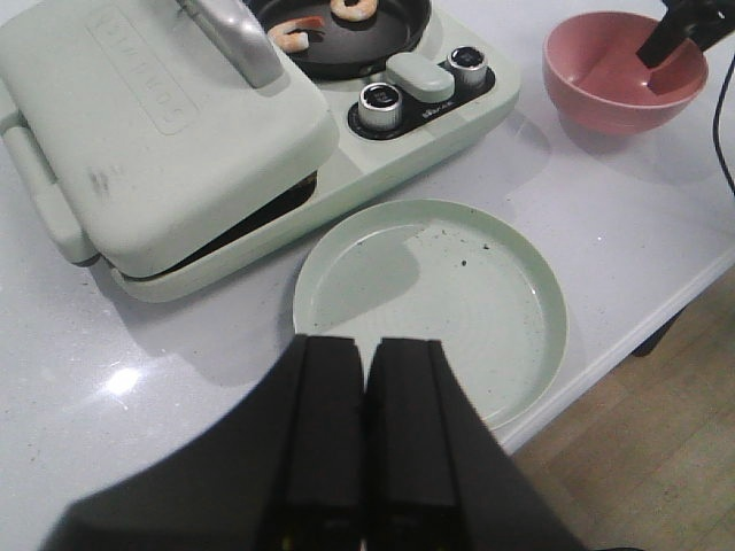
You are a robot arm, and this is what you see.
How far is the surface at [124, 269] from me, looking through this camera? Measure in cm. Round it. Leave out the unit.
33
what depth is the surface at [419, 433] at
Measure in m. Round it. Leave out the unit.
0.08
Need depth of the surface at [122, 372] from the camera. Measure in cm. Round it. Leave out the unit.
37
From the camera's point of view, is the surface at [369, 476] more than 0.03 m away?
Yes.
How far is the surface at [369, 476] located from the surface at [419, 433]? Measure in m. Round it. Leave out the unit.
0.01
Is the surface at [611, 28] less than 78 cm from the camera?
Yes.
